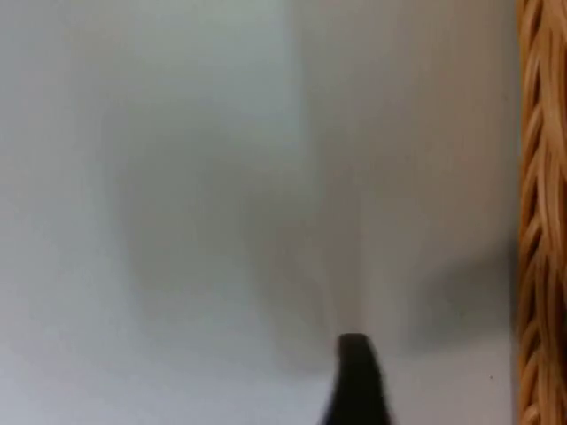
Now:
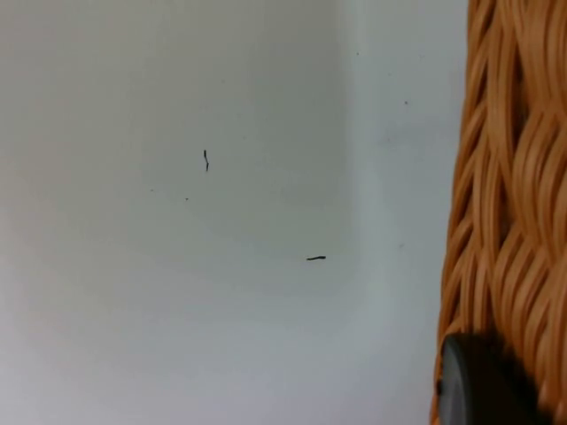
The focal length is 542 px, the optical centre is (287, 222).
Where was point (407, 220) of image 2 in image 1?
out of view
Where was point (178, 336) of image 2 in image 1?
out of view
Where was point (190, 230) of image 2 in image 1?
out of view
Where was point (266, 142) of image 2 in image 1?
out of view
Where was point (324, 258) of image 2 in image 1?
out of view
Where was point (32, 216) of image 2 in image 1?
out of view
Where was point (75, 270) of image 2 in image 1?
out of view
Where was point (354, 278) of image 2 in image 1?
out of view
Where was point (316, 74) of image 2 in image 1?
out of view
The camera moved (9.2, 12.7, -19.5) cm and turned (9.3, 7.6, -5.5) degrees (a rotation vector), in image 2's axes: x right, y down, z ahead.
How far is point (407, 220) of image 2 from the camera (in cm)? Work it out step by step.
Match in image 1: out of view, so can't triangulate
Depth by eye ≈ 39.7 cm
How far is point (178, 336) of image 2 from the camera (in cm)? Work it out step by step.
Match in image 1: out of view, so can't triangulate
Depth by eye ≈ 34.8 cm
